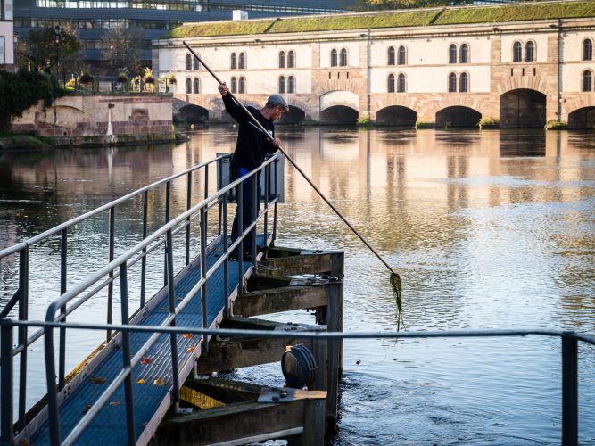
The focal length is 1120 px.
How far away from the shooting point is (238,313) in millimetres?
9727

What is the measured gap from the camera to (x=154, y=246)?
874 cm

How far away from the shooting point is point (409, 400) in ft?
30.9

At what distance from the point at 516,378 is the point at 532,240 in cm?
874

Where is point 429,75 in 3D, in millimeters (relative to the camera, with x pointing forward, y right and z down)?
(75427, 8873, -9922)

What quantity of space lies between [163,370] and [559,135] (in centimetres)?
5369

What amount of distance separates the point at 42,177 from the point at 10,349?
2629 cm

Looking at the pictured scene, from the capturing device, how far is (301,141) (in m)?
53.7

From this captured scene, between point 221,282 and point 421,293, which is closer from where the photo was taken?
point 221,282

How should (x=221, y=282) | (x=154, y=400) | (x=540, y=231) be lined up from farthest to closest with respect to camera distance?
(x=540, y=231) > (x=221, y=282) > (x=154, y=400)

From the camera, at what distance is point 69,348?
35.0 ft

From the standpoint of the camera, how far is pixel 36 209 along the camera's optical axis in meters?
22.5

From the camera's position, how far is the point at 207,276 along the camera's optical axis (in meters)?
7.88

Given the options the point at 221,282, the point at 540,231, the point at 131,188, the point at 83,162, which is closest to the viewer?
the point at 221,282

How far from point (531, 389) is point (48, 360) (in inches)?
214

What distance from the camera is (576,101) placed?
68.1 meters

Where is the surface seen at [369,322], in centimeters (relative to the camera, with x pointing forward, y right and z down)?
(1200, 77, 106)

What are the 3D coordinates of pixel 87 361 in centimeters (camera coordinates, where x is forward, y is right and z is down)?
(735, -137, 91)

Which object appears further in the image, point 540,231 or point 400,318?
point 540,231

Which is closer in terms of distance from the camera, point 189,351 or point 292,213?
point 189,351

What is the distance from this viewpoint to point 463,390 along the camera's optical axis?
958cm

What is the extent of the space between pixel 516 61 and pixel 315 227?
54324mm

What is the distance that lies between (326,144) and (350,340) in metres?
38.4
